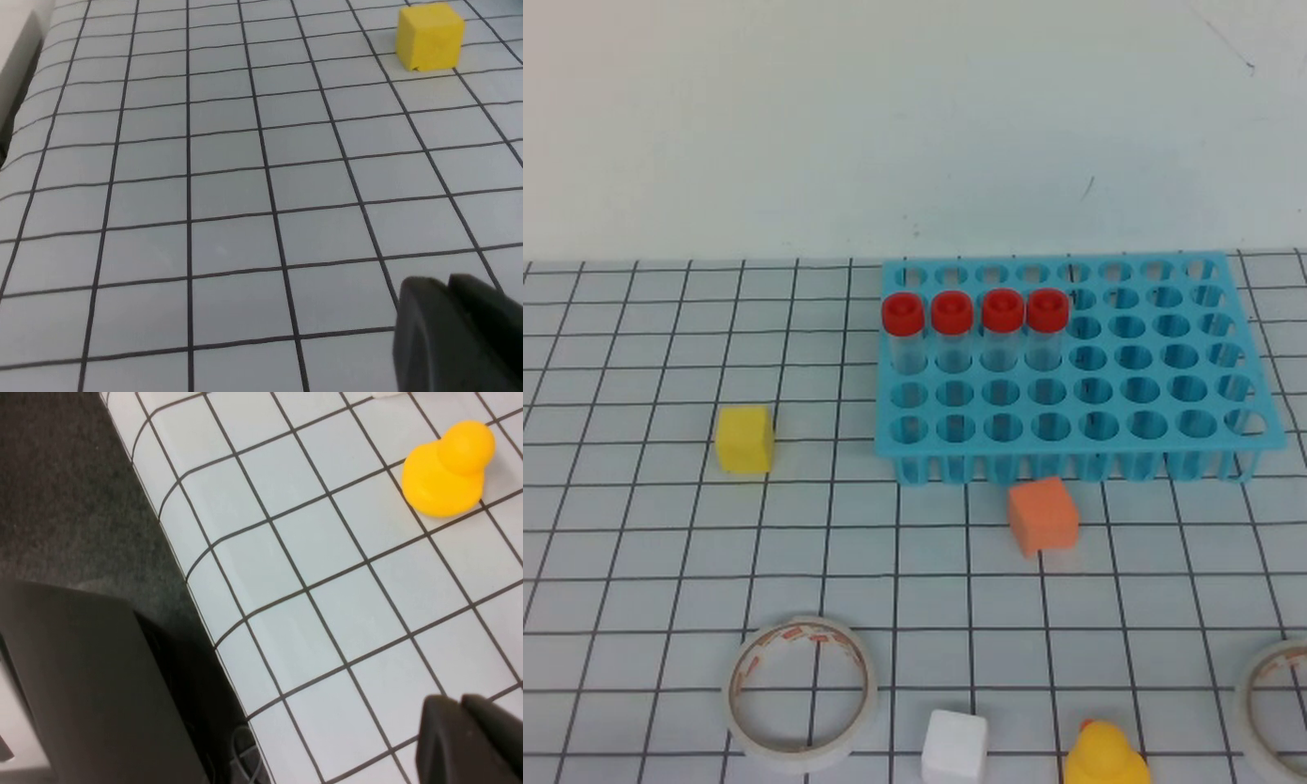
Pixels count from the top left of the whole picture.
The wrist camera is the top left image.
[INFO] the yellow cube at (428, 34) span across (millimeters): 47
